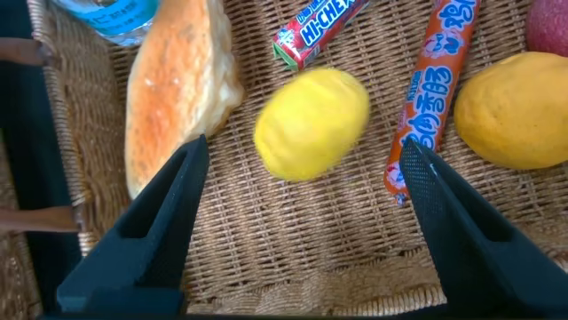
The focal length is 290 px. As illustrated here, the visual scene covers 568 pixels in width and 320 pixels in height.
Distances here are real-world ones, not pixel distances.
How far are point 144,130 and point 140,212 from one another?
12.0 centimetres

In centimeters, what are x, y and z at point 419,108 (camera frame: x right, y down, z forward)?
(9.2, -3.6, 19.2)

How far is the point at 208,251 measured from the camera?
230 millimetres

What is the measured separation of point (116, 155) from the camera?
210 millimetres

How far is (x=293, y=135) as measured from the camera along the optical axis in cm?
17.4

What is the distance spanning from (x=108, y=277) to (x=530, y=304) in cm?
9.6

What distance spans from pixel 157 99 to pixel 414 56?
19.1 centimetres

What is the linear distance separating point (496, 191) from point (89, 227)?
278 millimetres

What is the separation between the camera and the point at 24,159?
0.247m

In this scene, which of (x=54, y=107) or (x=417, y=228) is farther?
(x=417, y=228)

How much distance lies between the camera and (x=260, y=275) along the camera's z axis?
8.90 inches

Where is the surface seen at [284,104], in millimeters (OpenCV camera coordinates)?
(1, -36, 178)

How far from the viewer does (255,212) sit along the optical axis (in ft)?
0.745

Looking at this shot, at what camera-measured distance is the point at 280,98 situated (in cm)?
18.4

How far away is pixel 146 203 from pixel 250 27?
0.620ft

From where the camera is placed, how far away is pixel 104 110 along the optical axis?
210 mm

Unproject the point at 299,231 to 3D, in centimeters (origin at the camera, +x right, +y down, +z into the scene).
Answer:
(1.4, 5.3, 22.4)

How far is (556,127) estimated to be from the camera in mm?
153

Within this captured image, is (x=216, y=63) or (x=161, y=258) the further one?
(x=216, y=63)

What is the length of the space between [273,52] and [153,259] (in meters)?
0.193

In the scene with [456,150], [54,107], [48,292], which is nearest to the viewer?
[54,107]

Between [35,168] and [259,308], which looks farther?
[35,168]

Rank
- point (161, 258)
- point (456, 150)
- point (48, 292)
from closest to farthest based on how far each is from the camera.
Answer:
point (161, 258)
point (456, 150)
point (48, 292)
